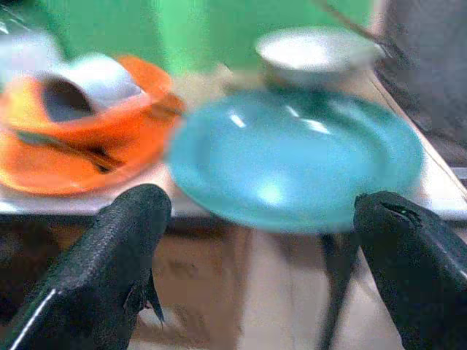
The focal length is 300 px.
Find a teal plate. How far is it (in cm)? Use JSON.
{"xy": [279, 162], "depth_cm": 29.0}
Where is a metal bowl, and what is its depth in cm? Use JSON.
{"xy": [309, 56], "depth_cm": 43.0}
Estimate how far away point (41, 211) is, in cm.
27.2
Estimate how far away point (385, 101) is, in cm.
37.4
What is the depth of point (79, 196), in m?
0.279
